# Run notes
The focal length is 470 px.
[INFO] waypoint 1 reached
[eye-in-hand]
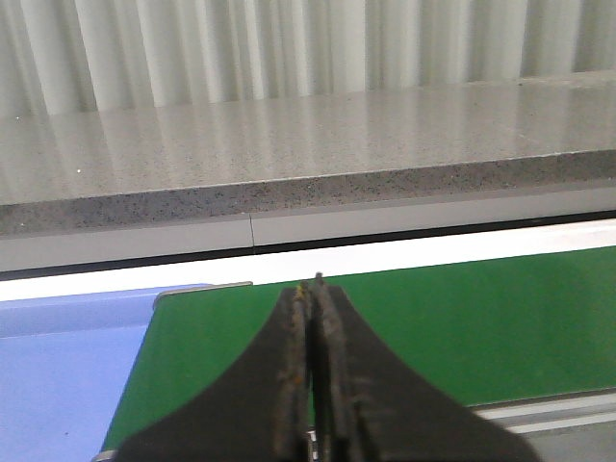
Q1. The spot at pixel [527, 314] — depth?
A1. 12.8 inches.

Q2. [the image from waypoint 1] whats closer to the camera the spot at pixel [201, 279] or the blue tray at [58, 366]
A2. The blue tray at [58, 366].

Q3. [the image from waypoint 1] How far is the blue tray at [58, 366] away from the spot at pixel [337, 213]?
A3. 13.1 inches.

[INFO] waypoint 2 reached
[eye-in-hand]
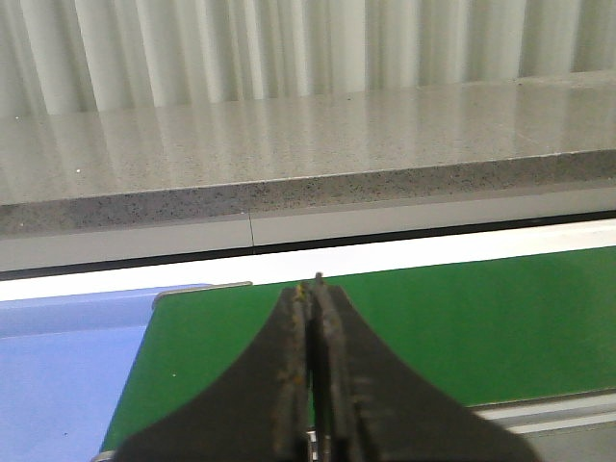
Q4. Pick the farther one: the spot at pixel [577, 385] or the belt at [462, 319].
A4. The belt at [462, 319].

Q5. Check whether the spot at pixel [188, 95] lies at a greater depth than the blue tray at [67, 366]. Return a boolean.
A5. True

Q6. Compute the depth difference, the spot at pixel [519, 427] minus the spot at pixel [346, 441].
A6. 7.8 inches.

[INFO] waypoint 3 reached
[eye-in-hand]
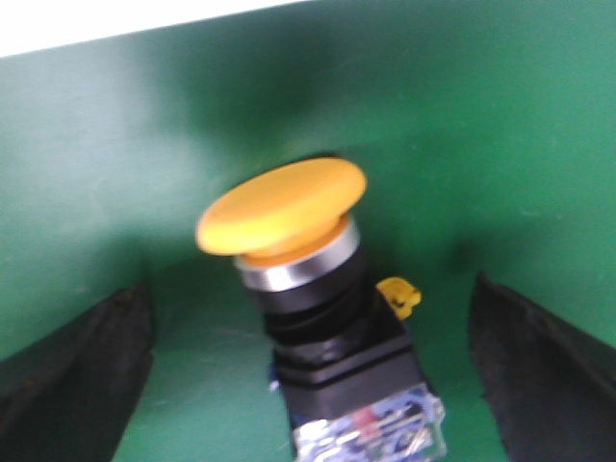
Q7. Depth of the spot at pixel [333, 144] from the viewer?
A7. 4.2 inches.

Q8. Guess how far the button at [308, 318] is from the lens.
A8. 3.6 inches.

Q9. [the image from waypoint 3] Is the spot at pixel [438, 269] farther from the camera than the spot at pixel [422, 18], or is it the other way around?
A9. The spot at pixel [438, 269].

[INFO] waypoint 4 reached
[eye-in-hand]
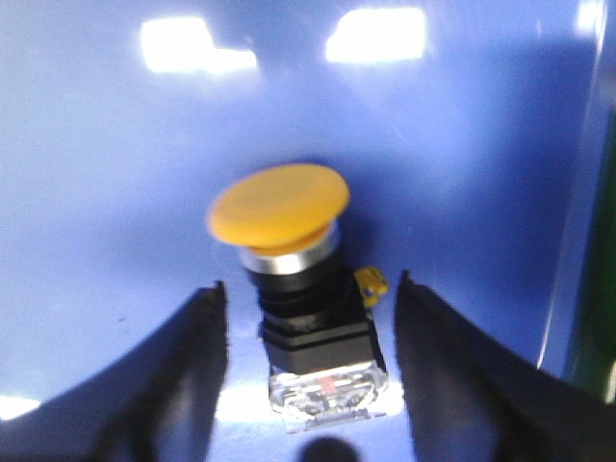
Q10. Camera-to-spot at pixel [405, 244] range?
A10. 5.8 inches.

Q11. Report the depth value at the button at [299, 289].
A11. 4.7 inches.

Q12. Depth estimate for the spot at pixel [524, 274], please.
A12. 5.9 inches.

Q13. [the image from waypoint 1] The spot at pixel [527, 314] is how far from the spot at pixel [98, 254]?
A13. 18.6 inches.

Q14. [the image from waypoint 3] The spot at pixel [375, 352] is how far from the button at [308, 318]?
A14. 0.6 inches.

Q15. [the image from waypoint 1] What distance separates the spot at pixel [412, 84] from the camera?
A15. 42.4 inches.

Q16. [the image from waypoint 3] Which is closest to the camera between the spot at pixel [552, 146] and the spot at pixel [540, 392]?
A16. The spot at pixel [540, 392].

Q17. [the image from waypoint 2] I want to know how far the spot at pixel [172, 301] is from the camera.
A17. 14.5 inches.

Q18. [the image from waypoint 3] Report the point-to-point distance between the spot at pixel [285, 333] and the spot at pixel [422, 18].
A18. 2.8 inches.

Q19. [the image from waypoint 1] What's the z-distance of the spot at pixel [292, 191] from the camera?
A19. 21.8 inches.

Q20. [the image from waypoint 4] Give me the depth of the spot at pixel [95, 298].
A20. 6.0 inches.

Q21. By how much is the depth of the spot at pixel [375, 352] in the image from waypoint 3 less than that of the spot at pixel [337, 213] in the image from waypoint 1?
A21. 19.4 inches.

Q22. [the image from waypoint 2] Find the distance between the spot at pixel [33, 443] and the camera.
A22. 13.2 inches.

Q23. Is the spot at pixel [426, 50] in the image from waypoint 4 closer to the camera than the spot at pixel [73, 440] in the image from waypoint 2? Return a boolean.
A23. True

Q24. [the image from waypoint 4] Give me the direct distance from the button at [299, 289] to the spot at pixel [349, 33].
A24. 2.7 inches.

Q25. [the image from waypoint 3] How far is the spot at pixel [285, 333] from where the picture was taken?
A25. 3.6 inches.

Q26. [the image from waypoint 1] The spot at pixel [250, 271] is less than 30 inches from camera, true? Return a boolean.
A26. True

